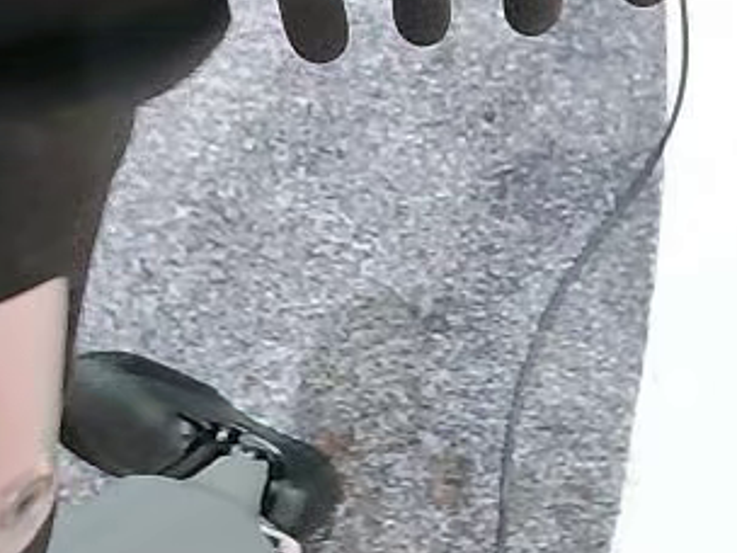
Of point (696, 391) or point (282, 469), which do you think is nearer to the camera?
point (282, 469)

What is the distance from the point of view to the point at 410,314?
1.872 ft

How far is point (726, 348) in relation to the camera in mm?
590

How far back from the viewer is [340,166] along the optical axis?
58.3cm

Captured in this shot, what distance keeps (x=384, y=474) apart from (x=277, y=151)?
0.246 m

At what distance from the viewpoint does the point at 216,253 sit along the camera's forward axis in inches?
22.25

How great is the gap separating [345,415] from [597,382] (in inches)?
7.51

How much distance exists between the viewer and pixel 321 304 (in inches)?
22.30

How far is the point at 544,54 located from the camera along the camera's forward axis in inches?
24.10

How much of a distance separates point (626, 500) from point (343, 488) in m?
0.208

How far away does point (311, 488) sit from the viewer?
52.8 cm

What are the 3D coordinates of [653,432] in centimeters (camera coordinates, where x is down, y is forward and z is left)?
(11.9, 57.4, -21.8)

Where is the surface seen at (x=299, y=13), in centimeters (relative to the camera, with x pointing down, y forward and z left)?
(-6.1, 17.5, 1.6)

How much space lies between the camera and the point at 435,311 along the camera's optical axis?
1.879 ft

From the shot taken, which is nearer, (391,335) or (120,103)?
(120,103)

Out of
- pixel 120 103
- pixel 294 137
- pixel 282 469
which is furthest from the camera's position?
pixel 294 137

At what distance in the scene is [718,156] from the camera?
2.025 feet

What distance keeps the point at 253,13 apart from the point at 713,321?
0.441 m

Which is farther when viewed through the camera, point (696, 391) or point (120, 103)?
point (696, 391)

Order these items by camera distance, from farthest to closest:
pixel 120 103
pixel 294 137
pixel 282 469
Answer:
pixel 294 137 > pixel 282 469 > pixel 120 103

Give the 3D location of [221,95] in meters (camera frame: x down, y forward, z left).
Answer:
(-0.136, 0.581, 0.108)

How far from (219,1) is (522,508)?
0.539 m

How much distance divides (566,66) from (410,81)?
134mm
